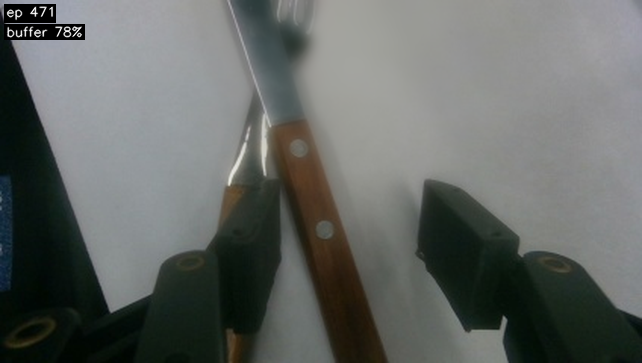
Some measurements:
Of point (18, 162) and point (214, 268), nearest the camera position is point (214, 268).
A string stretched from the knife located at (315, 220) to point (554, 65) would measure 105 mm.
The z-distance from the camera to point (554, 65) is 118 mm.
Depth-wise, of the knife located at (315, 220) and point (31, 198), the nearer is the knife located at (315, 220).
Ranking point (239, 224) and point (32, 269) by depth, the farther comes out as point (32, 269).
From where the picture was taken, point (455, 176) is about 116 mm away.
